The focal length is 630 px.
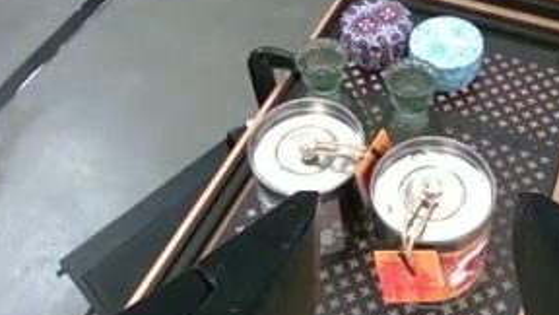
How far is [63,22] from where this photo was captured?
2.16 meters

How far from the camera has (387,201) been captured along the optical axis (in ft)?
1.22

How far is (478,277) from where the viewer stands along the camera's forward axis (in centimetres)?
41.4

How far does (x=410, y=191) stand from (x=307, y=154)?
2.72 inches

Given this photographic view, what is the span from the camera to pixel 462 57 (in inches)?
19.65

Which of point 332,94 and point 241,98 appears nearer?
point 332,94

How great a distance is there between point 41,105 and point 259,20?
2.313ft

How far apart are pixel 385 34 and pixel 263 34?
152.7 cm

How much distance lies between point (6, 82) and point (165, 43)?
1.598ft

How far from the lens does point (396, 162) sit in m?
0.39

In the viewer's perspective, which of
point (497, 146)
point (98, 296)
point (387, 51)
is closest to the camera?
point (497, 146)

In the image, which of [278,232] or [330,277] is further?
[330,277]

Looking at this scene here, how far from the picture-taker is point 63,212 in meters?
1.70

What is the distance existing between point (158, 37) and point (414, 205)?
1.80 metres

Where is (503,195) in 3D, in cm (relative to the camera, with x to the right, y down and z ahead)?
(17.0, 2.9, 46.1)

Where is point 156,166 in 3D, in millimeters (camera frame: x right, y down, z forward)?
(-324, 20, 1750)

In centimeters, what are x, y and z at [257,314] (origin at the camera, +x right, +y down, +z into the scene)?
(-0.2, 1.6, 6.7)

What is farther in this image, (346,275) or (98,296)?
(98,296)

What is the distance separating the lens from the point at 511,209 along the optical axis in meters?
0.45

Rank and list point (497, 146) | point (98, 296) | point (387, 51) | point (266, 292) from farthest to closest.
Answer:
1. point (98, 296)
2. point (387, 51)
3. point (497, 146)
4. point (266, 292)

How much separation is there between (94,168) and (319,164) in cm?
147.1

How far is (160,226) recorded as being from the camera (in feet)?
3.52

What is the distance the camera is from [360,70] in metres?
0.55
